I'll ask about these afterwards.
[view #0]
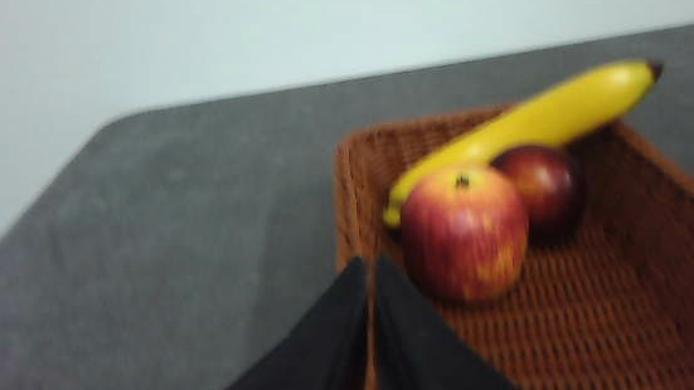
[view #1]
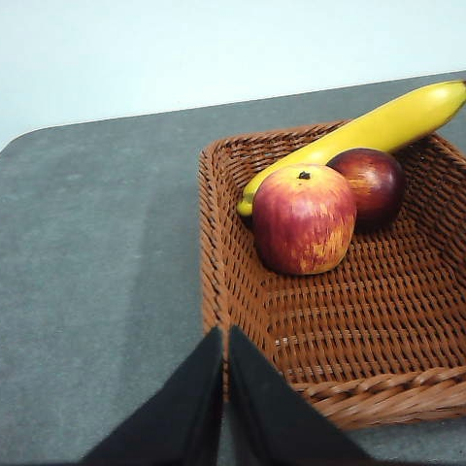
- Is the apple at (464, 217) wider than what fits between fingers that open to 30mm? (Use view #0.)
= yes
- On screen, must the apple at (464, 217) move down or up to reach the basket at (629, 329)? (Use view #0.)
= down
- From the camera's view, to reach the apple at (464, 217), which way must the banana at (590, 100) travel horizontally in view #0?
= left
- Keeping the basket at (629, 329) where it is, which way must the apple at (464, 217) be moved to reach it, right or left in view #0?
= right
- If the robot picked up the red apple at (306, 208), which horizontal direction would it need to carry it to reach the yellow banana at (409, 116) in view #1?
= right
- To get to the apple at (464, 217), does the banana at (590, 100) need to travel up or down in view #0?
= down
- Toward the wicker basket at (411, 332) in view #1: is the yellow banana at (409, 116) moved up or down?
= down
